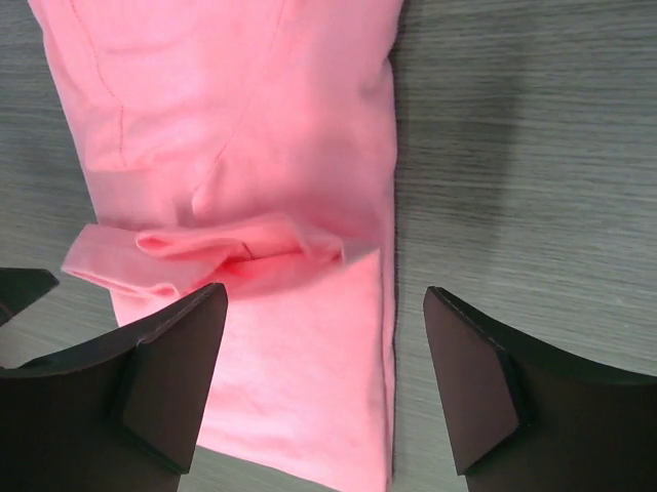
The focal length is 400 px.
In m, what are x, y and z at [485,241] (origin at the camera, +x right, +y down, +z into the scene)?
(0.067, -0.002, 0.175)

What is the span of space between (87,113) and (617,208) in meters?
0.264

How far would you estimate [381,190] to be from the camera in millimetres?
176

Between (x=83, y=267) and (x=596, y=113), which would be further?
(x=83, y=267)

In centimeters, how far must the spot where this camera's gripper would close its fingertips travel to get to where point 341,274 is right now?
4.4

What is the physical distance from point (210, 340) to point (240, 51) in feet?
0.409

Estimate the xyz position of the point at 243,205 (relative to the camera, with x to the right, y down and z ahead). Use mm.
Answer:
(-44, -20, 204)

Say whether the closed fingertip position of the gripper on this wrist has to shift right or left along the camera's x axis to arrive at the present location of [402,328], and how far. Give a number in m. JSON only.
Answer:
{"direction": "right", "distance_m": 0.040}

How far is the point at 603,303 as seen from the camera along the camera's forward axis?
16.4 cm

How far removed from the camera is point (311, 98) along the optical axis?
16.9 centimetres

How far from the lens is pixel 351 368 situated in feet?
0.692

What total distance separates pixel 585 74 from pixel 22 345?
47.3 cm

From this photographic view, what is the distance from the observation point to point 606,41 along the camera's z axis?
136 mm

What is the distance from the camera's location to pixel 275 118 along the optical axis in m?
0.179

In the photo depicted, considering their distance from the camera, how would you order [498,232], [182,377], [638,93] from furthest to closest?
[498,232] > [638,93] > [182,377]

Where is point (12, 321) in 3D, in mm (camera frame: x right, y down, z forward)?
(-292, 70, 366)

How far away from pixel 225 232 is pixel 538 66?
0.150 metres

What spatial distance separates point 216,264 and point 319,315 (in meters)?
0.059

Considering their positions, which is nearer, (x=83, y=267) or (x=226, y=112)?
(x=226, y=112)

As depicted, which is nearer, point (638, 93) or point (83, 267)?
point (638, 93)

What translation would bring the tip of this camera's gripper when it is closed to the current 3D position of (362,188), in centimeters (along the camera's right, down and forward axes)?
(1.7, -4.3, 2.9)

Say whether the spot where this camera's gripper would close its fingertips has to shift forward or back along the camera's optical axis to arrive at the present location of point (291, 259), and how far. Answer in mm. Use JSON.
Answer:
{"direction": "forward", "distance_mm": 48}

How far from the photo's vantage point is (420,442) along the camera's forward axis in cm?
22.7

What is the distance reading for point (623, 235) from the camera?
6.03 inches

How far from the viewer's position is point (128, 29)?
0.193 m

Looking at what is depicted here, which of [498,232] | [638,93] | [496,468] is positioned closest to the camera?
[496,468]

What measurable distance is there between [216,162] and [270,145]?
33 mm
